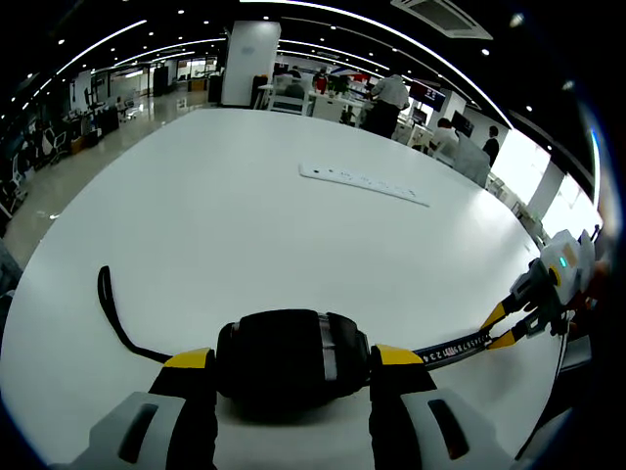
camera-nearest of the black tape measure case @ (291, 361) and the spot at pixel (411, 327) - The black tape measure case @ (291, 361).
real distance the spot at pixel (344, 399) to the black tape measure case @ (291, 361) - 11 centimetres.
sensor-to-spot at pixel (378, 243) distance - 27 centimetres.
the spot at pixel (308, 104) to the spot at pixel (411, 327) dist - 299 centimetres.
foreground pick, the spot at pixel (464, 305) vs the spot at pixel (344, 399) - The spot at pixel (344, 399).
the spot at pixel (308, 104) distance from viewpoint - 236 centimetres.
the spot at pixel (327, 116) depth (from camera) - 264 centimetres.
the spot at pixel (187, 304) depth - 16 centimetres.
